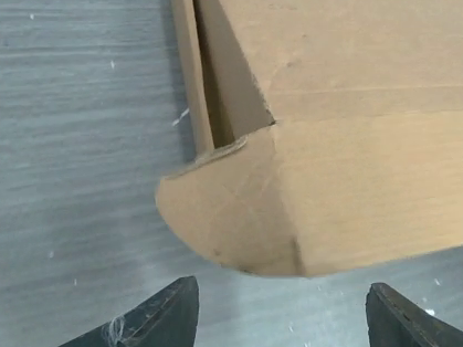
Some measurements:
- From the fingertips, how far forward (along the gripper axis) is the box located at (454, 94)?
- 97 millimeters
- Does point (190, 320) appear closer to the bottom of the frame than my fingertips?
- yes
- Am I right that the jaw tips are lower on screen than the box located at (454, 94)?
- yes
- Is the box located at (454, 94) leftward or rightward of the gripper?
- right
